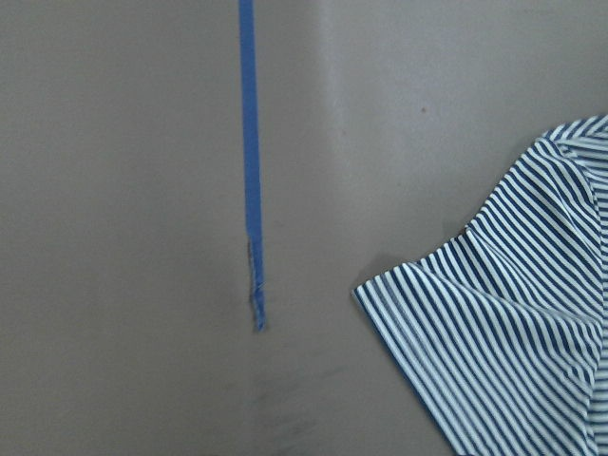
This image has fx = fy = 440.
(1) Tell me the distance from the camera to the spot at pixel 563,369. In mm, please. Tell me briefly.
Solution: 278mm or so.
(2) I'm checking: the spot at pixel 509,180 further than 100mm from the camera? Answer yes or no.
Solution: yes
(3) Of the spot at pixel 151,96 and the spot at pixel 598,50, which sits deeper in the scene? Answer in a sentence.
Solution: That's the spot at pixel 598,50.
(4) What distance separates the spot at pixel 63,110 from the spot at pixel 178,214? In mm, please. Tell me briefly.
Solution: About 97mm.
